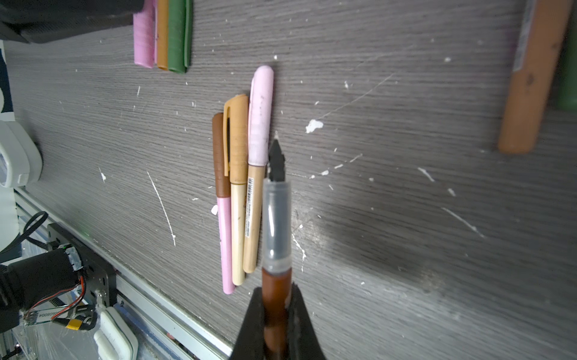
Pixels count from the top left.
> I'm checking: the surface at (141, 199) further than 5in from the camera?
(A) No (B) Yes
B
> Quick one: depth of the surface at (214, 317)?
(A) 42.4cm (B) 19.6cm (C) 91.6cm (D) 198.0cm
B
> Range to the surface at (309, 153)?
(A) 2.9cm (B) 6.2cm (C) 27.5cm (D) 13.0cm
D
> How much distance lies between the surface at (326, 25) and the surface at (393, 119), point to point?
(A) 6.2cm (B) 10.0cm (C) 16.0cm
A
